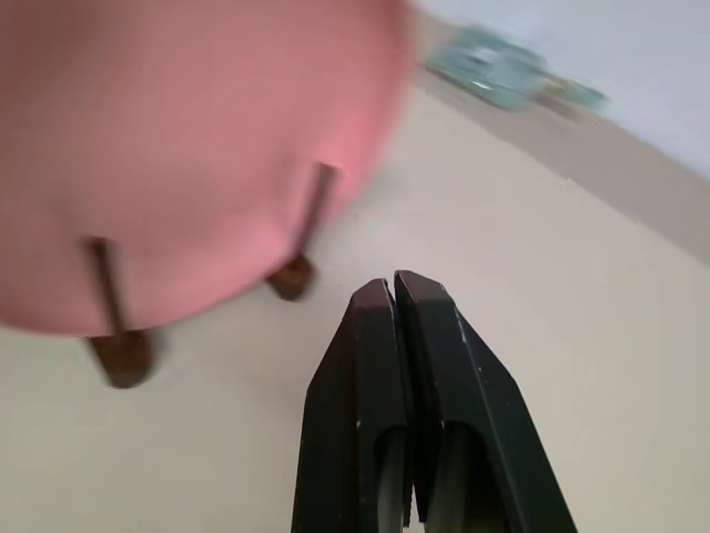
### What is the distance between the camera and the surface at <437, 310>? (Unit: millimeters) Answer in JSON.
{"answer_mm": 75}

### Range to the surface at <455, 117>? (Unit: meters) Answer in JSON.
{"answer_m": 0.390}

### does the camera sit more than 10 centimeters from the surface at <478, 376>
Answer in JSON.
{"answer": false}

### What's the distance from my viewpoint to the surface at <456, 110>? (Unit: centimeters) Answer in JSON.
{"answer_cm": 39.9}

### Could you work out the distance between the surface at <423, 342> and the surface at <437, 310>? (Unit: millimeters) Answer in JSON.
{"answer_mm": 8}

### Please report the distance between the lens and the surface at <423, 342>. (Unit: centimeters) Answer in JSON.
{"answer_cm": 6.9}

